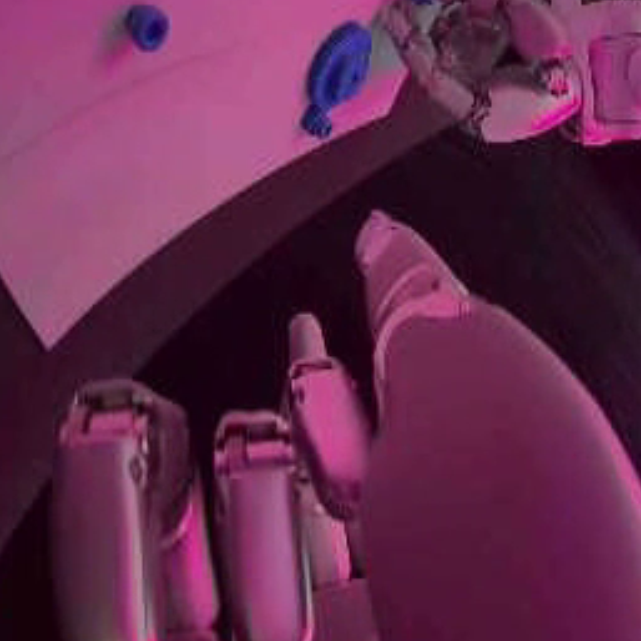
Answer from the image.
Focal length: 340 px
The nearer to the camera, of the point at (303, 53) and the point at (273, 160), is the point at (303, 53).
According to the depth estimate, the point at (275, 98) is 22.7 centimeters from the camera.
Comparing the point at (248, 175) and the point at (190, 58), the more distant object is the point at (248, 175).
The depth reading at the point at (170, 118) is 16.7 centimeters.
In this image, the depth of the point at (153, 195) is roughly 19.4 centimeters.
